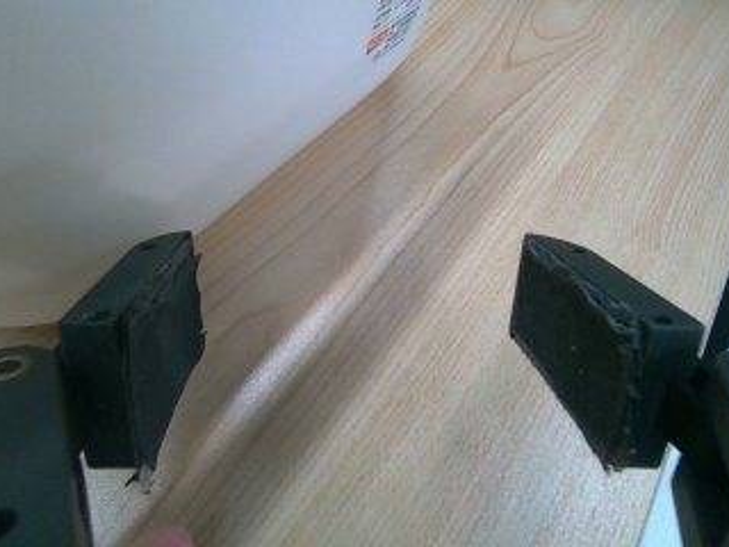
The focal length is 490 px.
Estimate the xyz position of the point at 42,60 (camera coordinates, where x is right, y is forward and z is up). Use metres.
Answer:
(-0.042, 0.061, 0.028)

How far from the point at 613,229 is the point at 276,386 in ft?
0.390

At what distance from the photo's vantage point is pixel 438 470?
0.114 meters

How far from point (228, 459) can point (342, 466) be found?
0.082 feet

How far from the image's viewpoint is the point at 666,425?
0.245 ft

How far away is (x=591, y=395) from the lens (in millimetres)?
82

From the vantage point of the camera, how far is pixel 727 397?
0.064m

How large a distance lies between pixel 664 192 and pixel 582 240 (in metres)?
0.044

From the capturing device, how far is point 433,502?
0.362 feet

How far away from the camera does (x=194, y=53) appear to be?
0.260 feet

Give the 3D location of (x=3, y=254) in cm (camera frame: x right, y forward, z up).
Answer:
(-6.2, 7.9, 0.3)

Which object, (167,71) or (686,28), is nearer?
(167,71)

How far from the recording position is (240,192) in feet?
0.413

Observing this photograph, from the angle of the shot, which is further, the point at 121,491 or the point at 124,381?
the point at 121,491

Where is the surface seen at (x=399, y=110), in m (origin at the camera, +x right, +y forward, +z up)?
(0.012, 0.170, 0.056)

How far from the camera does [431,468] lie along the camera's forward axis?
0.374 feet

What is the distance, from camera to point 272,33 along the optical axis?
91mm

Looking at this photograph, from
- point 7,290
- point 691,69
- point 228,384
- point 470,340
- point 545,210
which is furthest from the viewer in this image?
point 691,69

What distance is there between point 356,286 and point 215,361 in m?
0.042

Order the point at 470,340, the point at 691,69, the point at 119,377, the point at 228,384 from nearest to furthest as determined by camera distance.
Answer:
the point at 119,377
the point at 228,384
the point at 470,340
the point at 691,69

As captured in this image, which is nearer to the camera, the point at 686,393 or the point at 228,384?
the point at 686,393

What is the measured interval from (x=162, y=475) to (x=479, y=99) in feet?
0.518
